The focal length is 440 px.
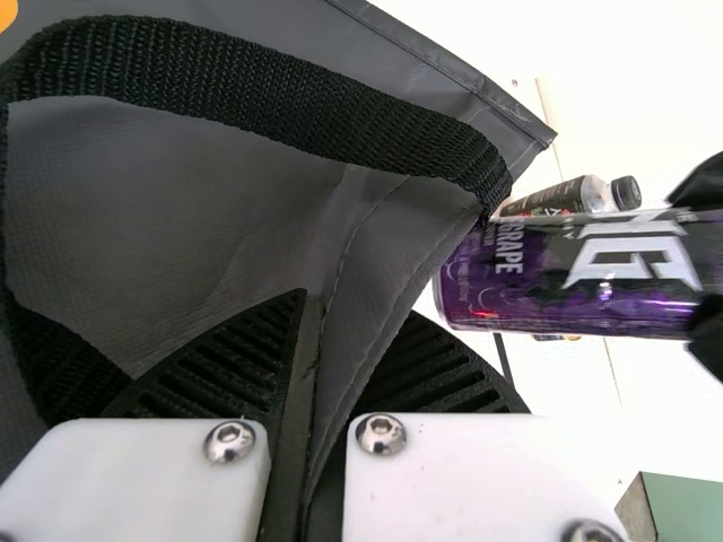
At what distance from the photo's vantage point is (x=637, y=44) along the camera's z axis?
65.3 cm

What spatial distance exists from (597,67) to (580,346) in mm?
443

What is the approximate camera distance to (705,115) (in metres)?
0.60

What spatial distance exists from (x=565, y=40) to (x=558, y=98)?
0.11 meters

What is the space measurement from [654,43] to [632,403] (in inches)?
21.83

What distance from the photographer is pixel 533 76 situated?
0.76 m

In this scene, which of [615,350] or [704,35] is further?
[615,350]

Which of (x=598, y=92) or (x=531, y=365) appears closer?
(x=531, y=365)

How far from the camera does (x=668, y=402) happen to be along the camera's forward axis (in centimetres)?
67.0

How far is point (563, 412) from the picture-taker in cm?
60.1

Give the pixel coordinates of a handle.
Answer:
(282, 90)

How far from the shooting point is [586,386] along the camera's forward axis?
2.163 ft

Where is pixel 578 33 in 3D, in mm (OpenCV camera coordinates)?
(319, -339, 640)

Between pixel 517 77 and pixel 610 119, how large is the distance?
0.16 metres

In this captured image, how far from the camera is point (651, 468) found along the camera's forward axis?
69.6 cm

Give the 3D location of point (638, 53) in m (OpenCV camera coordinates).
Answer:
(0.415, -0.315, 0.653)

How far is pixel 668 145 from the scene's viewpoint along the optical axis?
0.64 meters

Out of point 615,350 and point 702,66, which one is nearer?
point 702,66
